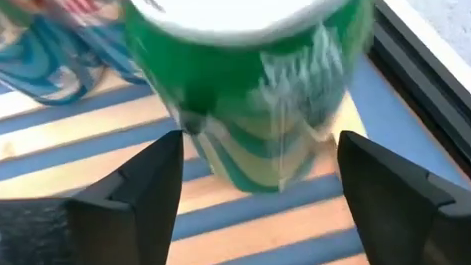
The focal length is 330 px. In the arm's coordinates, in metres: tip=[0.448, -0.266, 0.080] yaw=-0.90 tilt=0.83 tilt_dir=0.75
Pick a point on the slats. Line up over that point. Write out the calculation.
Slats: at (142, 112)
Spot straight below the gripper: (266, 145)
Error right in the image: about -0.070 m
Error up in the image: about 0.042 m
Image right, in the arm's axes = (cos(yaw), sin(yaw)) = (cos(-0.90), sin(-0.90)) = (0.622, -0.783)
Image up, in the arm's axes = (-sin(yaw), cos(yaw)) = (0.783, 0.622)
Move = error right * image right + error up * image up = -0.070 * (0.622, -0.783) + 0.042 * (0.783, 0.622) = (-0.011, 0.081) m
Target = tip + move = (0.448, -0.266) + (-0.011, 0.081) = (0.437, -0.185) m
Length of the move = sqrt((-0.011)^2 + 0.081^2) = 0.082 m
Lined up before the move (within 0.02 m)? 0.082 >= 0.02, so no
